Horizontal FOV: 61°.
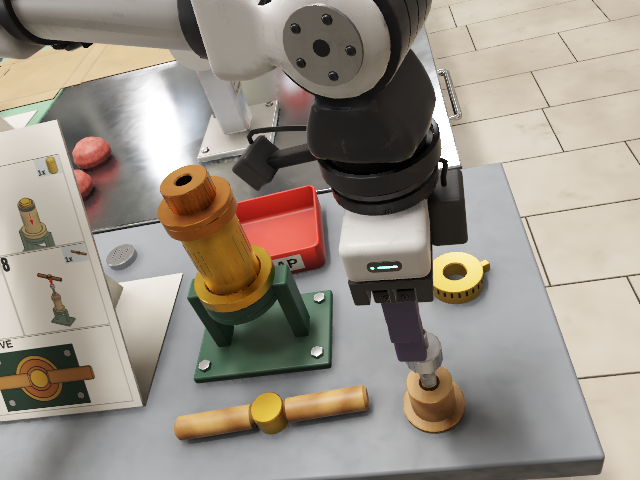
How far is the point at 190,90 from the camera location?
3.680 feet

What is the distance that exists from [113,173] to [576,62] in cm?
221.7

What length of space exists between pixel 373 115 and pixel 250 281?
0.291m

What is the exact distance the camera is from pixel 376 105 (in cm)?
25.5

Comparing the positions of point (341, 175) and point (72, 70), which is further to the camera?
point (72, 70)

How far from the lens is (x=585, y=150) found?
79.00 inches

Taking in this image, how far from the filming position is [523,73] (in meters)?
2.478

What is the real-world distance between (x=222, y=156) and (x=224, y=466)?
1.720ft

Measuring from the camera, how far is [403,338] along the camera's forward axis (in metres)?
0.359

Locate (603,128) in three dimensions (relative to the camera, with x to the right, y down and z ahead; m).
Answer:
(1.076, -0.423, 2.069)

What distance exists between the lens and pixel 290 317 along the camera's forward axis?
1.822 ft

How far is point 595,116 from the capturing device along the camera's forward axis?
6.995 feet

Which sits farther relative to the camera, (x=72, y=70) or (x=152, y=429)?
(x=72, y=70)

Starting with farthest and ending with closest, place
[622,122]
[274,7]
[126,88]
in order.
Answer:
[622,122]
[126,88]
[274,7]

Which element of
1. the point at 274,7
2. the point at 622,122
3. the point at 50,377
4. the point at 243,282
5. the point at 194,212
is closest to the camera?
the point at 274,7

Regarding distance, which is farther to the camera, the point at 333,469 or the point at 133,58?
the point at 133,58

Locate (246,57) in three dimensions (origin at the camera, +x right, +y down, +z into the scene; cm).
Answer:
(-3.5, -8.8, 26.2)

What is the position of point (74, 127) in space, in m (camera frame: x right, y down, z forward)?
(-0.511, -0.234, 1.134)

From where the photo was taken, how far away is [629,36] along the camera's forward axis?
247.8 centimetres

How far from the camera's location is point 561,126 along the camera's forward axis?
2.141 metres

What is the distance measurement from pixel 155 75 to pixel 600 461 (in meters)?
1.129

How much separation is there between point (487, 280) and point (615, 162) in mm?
1623

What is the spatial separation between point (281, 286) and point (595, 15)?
9.256 ft
